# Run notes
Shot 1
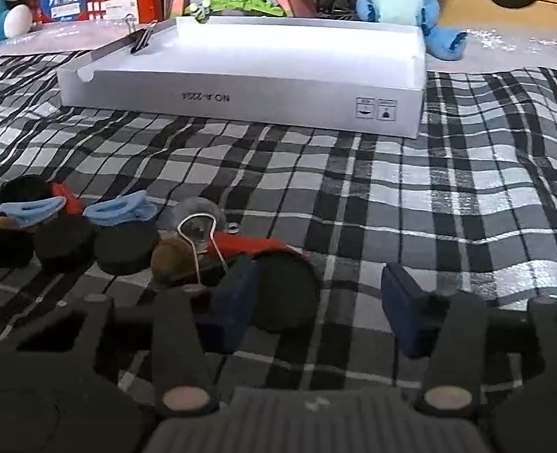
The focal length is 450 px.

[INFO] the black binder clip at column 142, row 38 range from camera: 439 mm
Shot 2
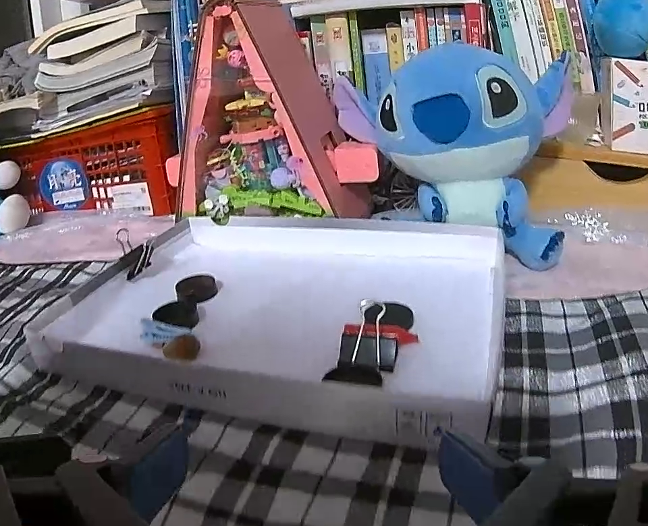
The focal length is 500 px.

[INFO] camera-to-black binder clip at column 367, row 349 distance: 290 mm
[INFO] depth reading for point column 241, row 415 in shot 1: 58 mm
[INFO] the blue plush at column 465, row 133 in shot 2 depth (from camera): 373 mm
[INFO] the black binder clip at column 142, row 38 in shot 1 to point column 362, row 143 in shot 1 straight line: 297 mm
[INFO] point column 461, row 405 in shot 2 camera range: 209 mm
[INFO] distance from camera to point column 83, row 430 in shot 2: 253 mm
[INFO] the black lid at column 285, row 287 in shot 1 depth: 177 mm
